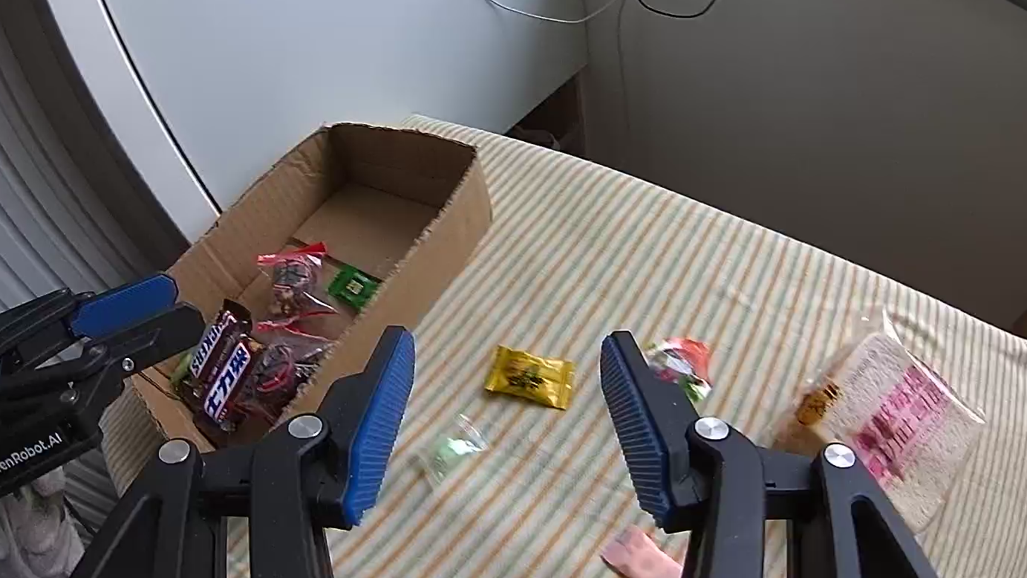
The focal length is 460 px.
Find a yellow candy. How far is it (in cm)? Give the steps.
Pixel: (530, 377)
Opposite edges: (490, 368), (572, 388)
Size in the image = √((572 − 490)² + (388 − 368)²) = 84 px
Real size ≈ 4.7 cm
Depth = focal length × real size / size in the image = 460 × 4.7 / 84 = 25.7 cm
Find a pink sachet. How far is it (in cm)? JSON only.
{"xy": [644, 564], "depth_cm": 15.8}
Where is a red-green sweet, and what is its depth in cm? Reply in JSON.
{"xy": [679, 360], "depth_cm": 21.6}
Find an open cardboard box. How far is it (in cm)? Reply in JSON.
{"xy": [456, 207], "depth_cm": 27.2}
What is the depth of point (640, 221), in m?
0.308
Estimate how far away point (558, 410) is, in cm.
22.7
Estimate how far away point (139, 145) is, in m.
0.263
